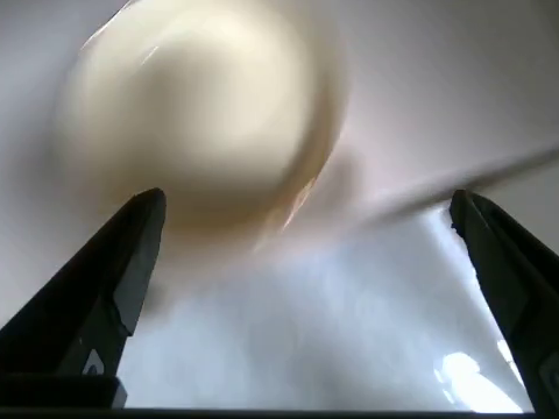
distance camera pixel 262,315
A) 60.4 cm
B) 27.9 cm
A) 60.4 cm
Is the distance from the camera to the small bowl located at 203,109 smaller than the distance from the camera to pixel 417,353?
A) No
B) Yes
B) Yes
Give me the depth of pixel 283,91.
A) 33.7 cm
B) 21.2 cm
B) 21.2 cm
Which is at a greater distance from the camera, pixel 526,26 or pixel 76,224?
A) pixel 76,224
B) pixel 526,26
A) pixel 76,224
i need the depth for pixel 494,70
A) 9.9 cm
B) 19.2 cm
B) 19.2 cm
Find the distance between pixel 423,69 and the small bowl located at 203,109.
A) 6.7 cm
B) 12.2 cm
B) 12.2 cm
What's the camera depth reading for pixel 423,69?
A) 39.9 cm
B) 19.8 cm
B) 19.8 cm
